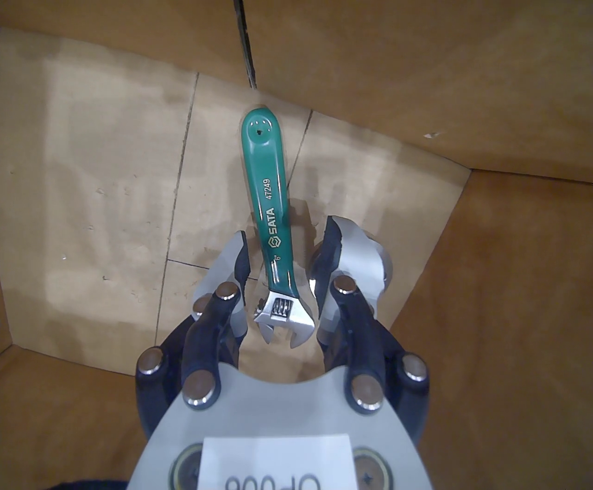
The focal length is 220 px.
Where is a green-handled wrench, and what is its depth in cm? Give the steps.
Location: (283, 308)
Endpoints: (248, 113), (285, 327)
Apparent size = √((285 − 248)² + (327 − 113)²) = 217 px
Real size ≈ 13.5 cm
Distance = focal length × real size ÷ apparent size = 220 × 13.5 ÷ 217 = 13.7 cm
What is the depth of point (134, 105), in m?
0.113
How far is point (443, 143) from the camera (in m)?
0.103
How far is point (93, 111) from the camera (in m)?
0.112
